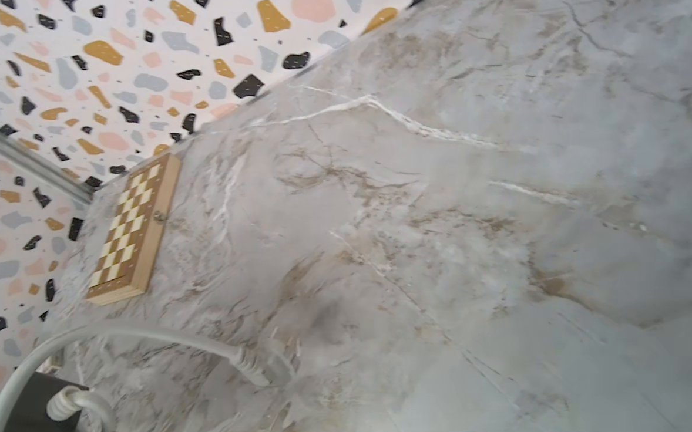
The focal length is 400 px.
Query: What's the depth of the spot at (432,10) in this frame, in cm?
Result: 51.1 centimeters
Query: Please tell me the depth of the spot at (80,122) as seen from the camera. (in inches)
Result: 28.6 inches
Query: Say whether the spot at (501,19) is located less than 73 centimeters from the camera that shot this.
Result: yep
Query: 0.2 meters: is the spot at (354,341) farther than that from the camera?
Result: yep
